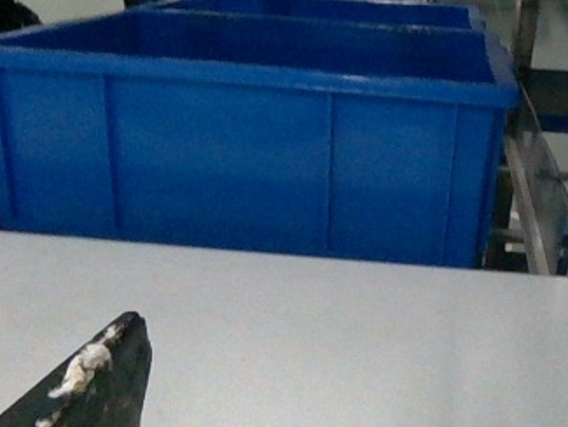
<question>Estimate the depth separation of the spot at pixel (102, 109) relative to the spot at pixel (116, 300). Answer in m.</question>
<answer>0.088</answer>
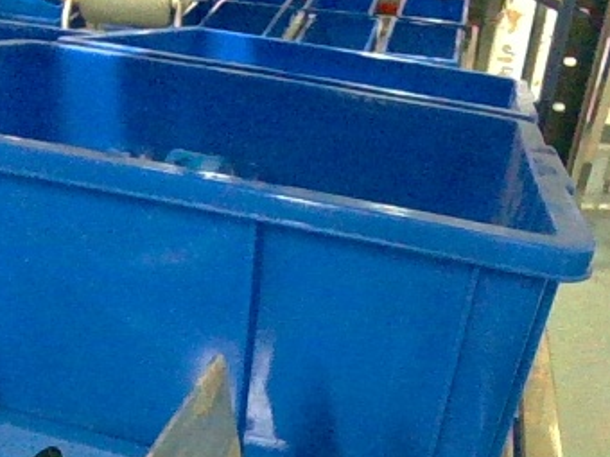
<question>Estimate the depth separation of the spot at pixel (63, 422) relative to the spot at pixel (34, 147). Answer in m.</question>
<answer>0.054</answer>
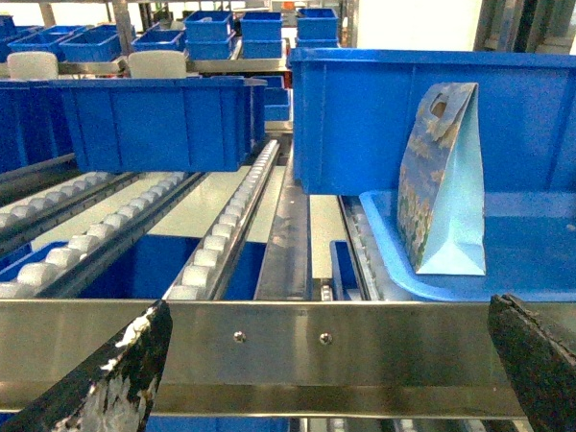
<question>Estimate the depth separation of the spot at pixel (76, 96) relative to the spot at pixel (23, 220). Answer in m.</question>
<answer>0.156</answer>
